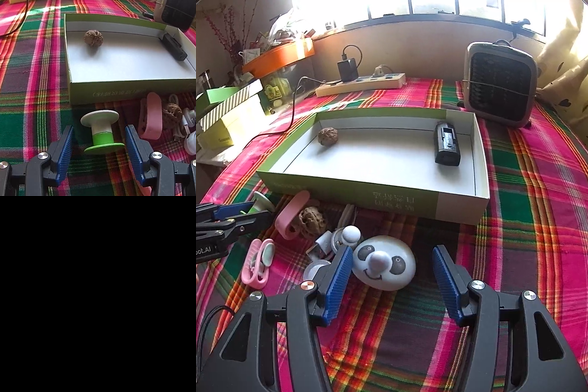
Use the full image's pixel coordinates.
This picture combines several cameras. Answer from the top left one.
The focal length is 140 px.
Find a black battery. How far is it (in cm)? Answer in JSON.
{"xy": [174, 47], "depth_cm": 22.3}
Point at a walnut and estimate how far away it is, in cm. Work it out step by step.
Location: (93, 38)
Edges: (83, 38), (103, 38)
Span in pixels = 103 - 83 = 20 px
Physical span: about 2.7 cm
Depth = focal length * physical span / span in pixels = 140 * 2.7 / 20 = 18.9 cm
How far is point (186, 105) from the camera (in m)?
0.17
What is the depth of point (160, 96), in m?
0.17
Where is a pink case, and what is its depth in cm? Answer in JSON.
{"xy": [152, 118], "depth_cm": 12.4}
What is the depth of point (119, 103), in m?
0.15
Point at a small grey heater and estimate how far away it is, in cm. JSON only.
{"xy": [177, 6], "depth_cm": 25.8}
